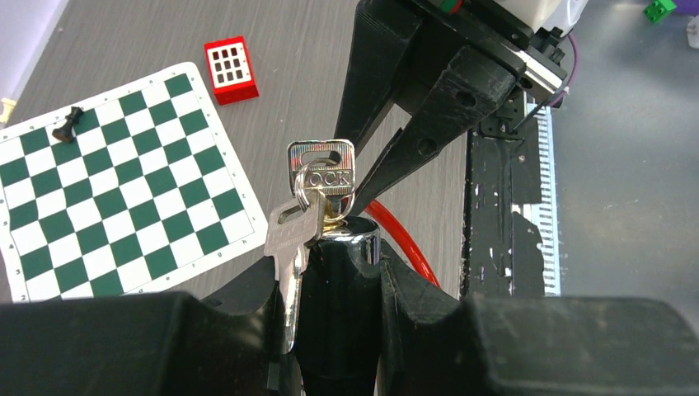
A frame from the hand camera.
point (189, 104) depth ... 559 mm
camera range to point (509, 190) ... 532 mm
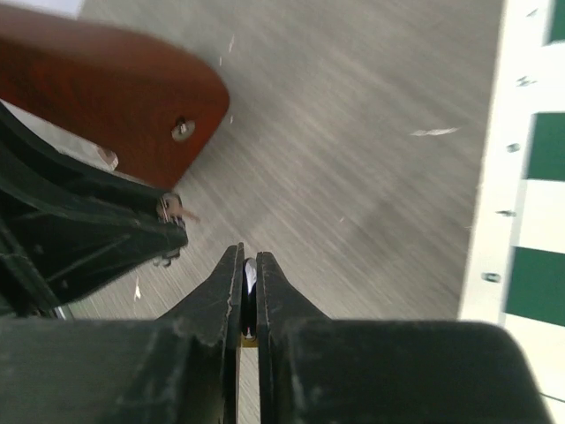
point (200, 77) depth ... 303 mm
camera range to point (159, 390) ... 32 mm
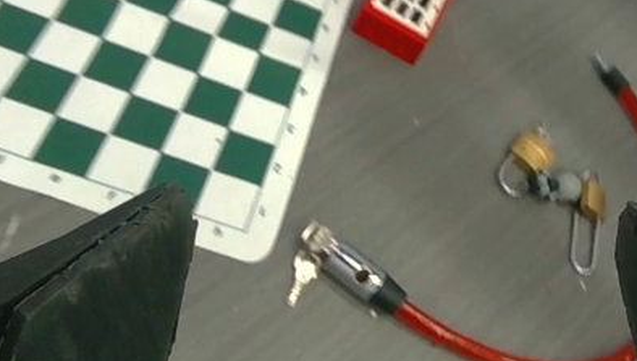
point (277, 277) depth ... 499 mm
camera range to point (508, 26) ... 673 mm
